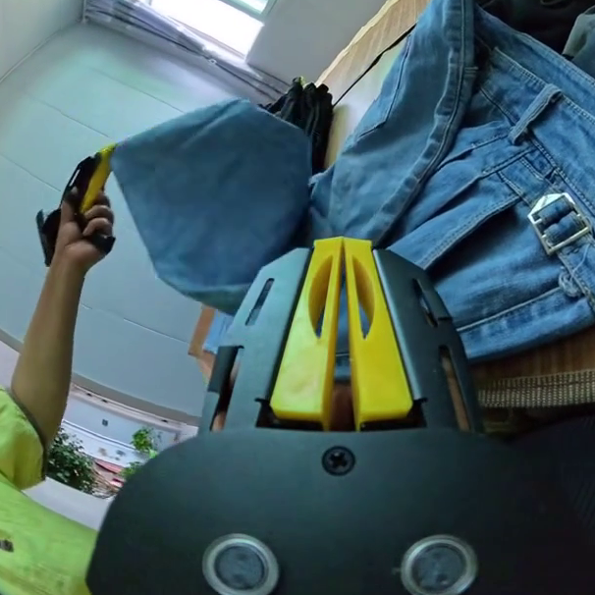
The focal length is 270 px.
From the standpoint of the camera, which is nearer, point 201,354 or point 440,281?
point 440,281

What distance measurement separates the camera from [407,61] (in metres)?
0.22

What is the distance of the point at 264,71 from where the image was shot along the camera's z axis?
2.22 meters

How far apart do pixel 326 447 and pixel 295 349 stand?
0.101 feet

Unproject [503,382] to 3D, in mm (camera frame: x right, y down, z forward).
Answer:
(123, 58, 136)

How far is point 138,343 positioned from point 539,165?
225.8 cm

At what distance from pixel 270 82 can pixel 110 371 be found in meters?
2.96

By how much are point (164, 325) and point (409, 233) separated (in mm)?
2099

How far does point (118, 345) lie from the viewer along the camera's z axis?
1.82 metres

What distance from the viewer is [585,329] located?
0.312ft

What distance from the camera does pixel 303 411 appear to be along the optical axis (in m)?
0.07

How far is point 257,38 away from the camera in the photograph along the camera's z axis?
1878 mm

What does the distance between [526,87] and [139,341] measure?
7.486 ft

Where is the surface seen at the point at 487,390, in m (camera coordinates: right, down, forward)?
(0.118, 0.064, 0.145)

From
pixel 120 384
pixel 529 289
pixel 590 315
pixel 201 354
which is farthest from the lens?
pixel 120 384

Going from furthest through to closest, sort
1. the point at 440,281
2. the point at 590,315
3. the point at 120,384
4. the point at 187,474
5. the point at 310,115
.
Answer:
the point at 120,384 > the point at 310,115 > the point at 440,281 > the point at 590,315 > the point at 187,474

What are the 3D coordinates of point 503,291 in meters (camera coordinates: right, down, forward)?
(0.126, 0.000, 0.139)

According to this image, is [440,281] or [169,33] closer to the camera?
[440,281]

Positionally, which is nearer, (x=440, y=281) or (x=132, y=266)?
(x=440, y=281)

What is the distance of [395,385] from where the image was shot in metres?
0.07

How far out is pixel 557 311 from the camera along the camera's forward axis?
106 mm

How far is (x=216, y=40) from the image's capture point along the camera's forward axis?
6.733ft

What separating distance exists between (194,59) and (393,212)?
325.3cm
